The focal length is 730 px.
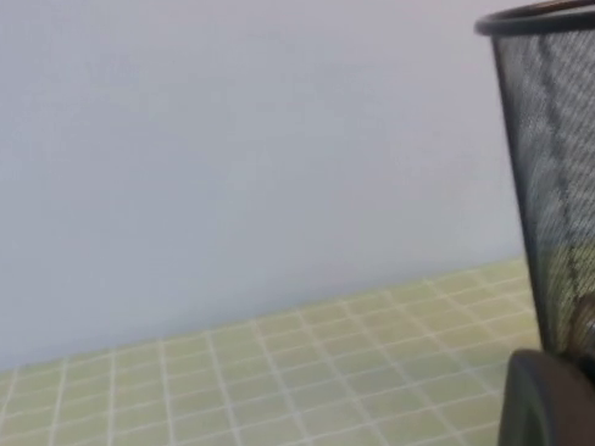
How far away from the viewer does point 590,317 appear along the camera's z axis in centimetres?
42.7

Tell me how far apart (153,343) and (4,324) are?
0.472ft

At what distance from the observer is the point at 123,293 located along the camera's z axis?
72.9 cm

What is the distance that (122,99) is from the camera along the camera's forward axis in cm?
68.9

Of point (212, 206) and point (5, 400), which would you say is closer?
point (5, 400)

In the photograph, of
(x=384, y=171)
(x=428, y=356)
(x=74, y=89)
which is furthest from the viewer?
(x=384, y=171)

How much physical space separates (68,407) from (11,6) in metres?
0.353

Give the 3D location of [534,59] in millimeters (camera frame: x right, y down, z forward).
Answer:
(126, -87, 401)

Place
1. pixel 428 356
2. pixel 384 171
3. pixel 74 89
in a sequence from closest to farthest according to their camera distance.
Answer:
pixel 428 356, pixel 74 89, pixel 384 171

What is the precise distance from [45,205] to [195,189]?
14.2 centimetres

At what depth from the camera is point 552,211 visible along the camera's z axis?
0.428 m

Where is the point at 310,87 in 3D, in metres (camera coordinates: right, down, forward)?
(0.012, -0.133, 0.724)

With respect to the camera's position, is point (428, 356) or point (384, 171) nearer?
point (428, 356)

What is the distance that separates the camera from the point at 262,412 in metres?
0.552

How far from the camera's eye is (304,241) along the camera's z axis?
2.499 feet

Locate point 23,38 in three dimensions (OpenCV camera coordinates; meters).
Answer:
(-0.244, -0.164, 0.661)

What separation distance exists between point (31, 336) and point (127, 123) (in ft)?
0.759

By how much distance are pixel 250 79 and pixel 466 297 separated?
0.294 meters

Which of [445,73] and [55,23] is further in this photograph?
[445,73]

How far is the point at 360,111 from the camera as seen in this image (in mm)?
740

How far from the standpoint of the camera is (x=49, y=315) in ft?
2.358

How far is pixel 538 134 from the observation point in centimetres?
41.7

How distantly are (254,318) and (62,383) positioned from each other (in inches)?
7.67
